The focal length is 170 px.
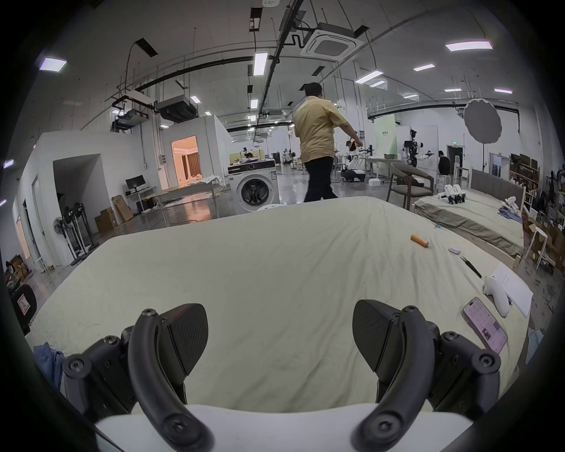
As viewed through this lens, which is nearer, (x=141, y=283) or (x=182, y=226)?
(x=141, y=283)

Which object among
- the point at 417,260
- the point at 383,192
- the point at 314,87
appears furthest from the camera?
the point at 383,192

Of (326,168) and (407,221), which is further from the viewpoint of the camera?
(326,168)

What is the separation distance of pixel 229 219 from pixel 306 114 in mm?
1512

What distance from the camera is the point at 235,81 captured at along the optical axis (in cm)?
570.7

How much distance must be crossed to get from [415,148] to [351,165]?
6.400ft

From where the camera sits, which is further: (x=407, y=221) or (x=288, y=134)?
(x=288, y=134)

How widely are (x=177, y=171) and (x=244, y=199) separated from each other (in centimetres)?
568.0

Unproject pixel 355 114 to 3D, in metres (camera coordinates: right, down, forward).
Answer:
(2.948, -4.598, 5.417)

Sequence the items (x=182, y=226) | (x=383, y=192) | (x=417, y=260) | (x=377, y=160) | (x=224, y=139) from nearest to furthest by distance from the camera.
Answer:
(x=417, y=260) → (x=182, y=226) → (x=383, y=192) → (x=377, y=160) → (x=224, y=139)

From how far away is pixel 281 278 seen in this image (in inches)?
16.23

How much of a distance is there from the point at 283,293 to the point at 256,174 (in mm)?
1735

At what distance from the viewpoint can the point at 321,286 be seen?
0.371 m

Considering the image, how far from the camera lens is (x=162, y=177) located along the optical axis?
16.907 ft

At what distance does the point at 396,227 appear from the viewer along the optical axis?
0.580 m

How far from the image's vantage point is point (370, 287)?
1.112ft

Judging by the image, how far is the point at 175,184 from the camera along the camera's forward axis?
575.1 centimetres

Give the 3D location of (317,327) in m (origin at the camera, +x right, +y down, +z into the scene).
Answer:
(0.065, 0.189, 0.274)

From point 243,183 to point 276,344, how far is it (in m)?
1.855

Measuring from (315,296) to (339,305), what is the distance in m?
0.058

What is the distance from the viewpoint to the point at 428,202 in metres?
1.131

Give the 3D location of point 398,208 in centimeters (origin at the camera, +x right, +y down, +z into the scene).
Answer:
(63.7, -10.0, 77.9)

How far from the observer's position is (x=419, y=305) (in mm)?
254
